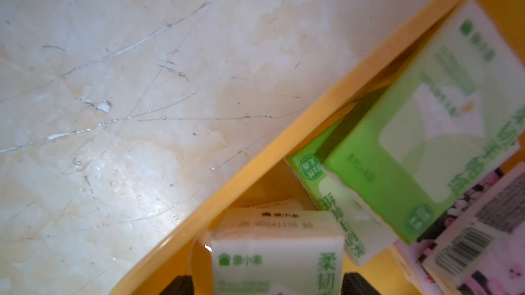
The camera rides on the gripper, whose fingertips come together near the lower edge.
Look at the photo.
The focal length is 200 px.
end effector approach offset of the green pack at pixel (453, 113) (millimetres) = 17
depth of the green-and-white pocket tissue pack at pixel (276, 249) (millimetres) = 77
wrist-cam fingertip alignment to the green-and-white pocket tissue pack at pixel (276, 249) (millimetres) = right by 4, up by 30
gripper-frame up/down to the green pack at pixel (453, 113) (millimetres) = up by 73
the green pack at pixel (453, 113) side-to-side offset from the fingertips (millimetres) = right by 72
